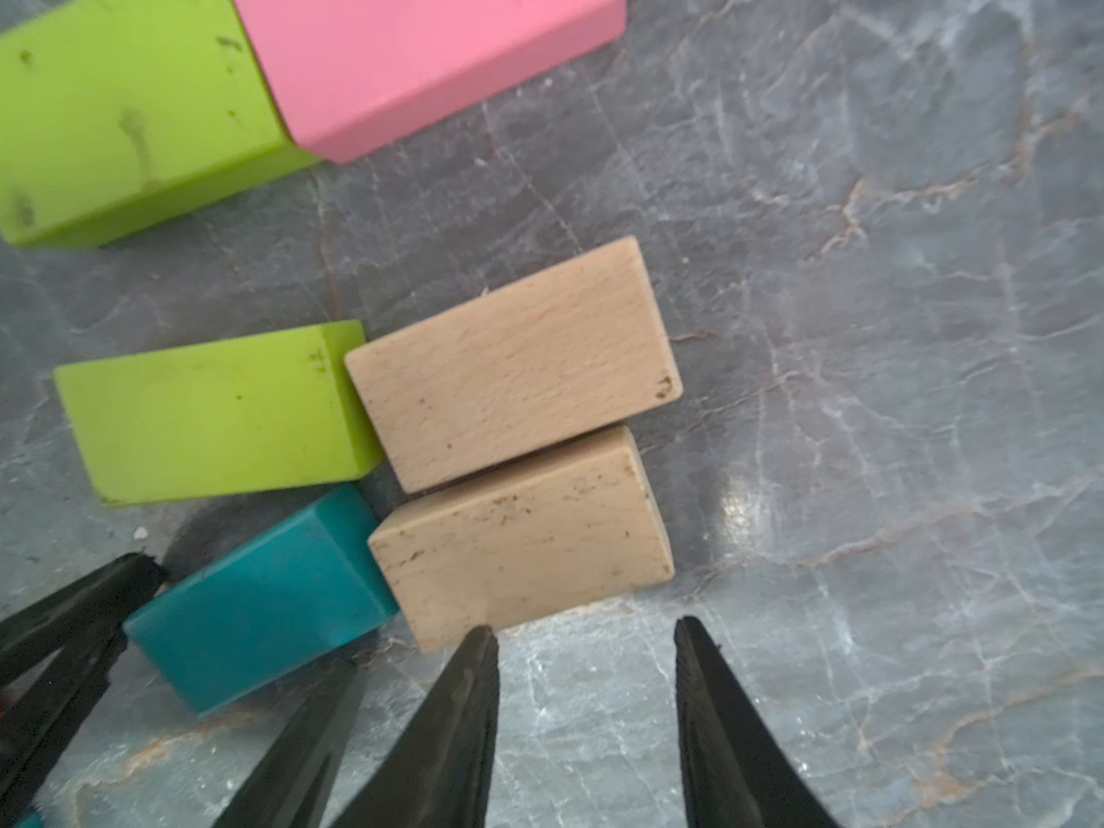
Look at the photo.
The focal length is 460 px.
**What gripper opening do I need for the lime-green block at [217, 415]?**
Maybe 3.0 centimeters.

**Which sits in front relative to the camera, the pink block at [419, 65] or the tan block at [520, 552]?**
Closer: the pink block

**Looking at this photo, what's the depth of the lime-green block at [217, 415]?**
9.5 centimeters from the camera.

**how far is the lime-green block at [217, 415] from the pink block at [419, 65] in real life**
I get 7.5 centimeters.

